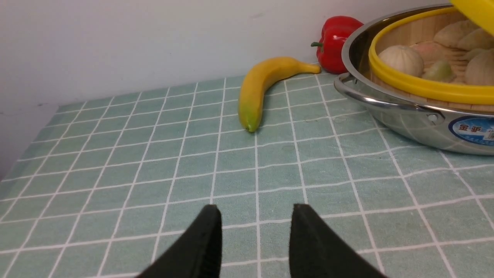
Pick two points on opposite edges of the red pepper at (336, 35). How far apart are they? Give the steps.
Physical span ~ 7.7 cm
Opposite edges: (324, 69), (343, 16)
Span in the image = sqrt((343 - 324)**2 + (69 - 16)**2) = 56 px
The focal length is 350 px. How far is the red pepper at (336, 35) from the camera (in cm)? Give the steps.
Distance from the camera = focal length * physical span / span in the image = 350 * 7.7 / 56 = 48.1 cm
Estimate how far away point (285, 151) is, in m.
0.387
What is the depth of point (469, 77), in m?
0.348
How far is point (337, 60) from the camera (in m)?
0.489
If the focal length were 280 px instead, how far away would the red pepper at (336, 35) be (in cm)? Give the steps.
Distance from the camera = focal length * physical span / span in the image = 280 * 7.7 / 56 = 38.5 cm
